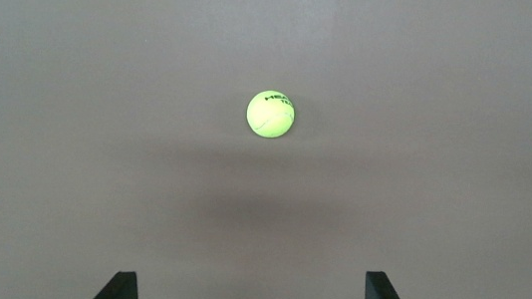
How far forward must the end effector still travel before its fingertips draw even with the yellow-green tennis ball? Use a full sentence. The approach-axis offset between the TCP and the yellow-green tennis ball is 36.1 cm.
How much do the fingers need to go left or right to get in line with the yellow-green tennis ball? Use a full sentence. In the left-right direction, the yellow-green tennis ball is displaced from the claw by 0.1 cm right.
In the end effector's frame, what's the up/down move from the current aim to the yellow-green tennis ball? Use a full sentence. Aligning the fingers with the yellow-green tennis ball, as seen in the wrist camera, takes a vertical move of 6.3 cm up.
